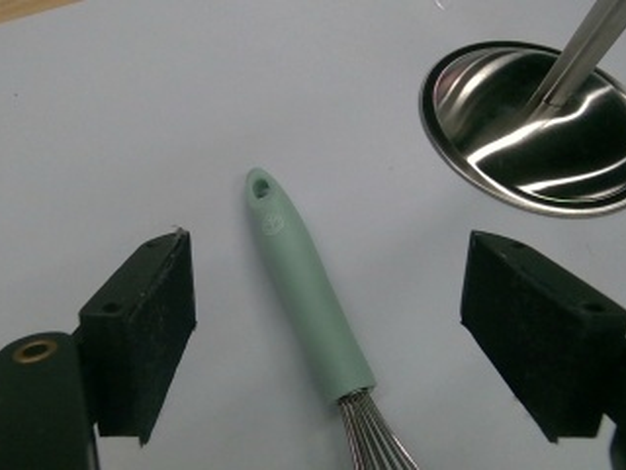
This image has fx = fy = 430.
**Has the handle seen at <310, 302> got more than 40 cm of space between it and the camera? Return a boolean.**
False

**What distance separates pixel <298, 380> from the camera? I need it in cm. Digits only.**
19.0

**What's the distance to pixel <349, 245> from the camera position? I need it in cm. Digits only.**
22.6

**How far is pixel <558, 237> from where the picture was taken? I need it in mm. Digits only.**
240

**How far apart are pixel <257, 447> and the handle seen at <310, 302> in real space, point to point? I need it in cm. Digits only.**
6.4

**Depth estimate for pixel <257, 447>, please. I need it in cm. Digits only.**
17.5

